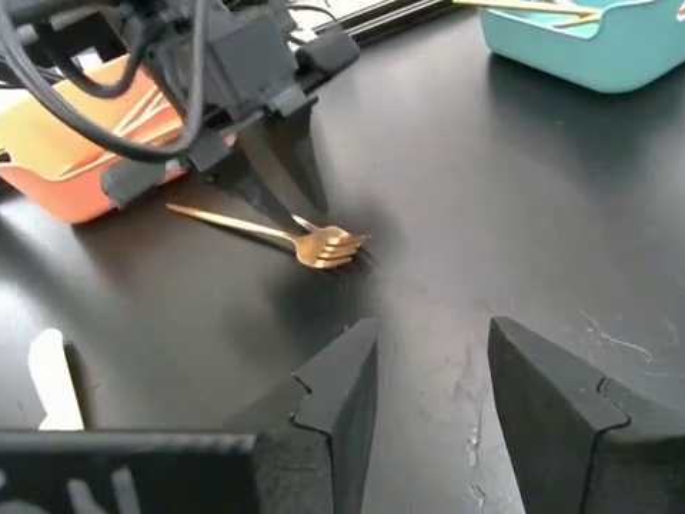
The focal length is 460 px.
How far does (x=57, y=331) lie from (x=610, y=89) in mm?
464

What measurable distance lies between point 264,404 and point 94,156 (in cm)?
54.1

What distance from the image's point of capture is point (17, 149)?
0.48 metres

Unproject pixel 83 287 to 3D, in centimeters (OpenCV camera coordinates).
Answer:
(-20.4, 2.4, 38.7)

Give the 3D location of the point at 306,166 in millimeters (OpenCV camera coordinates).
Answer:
(-24, -63, 325)

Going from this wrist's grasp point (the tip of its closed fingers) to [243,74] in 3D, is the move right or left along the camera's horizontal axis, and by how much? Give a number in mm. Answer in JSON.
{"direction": "left", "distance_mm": 72}

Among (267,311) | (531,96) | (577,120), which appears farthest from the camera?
(531,96)

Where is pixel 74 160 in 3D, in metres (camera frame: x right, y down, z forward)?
(-0.283, -0.103, 0.521)

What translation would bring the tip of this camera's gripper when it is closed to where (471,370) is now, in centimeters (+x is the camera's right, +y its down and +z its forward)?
(4.8, 4.2, 13.6)

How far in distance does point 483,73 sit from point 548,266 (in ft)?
0.85

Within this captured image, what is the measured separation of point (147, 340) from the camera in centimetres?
32.7

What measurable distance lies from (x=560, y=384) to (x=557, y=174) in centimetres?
29.8

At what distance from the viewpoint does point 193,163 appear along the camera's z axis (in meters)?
0.28

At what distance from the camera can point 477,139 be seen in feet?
1.25

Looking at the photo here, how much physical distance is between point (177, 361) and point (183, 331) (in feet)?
0.08

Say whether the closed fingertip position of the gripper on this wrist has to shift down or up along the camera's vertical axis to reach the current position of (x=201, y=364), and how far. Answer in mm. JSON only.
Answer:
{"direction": "down", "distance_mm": 48}

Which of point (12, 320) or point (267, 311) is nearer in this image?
point (267, 311)

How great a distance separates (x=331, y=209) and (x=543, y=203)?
0.522 ft

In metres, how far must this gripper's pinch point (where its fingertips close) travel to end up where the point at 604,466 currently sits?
0.05

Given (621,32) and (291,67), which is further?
(621,32)

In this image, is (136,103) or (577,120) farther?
(136,103)

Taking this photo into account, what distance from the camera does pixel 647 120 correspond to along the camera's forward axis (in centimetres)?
34.0

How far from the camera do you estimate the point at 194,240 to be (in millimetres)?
390

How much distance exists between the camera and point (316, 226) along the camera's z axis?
35.3cm

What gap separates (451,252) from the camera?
30.5 cm

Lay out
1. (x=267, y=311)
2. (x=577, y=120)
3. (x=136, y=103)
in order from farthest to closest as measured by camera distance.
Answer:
(x=136, y=103) > (x=577, y=120) > (x=267, y=311)

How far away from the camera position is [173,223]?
1.360 feet
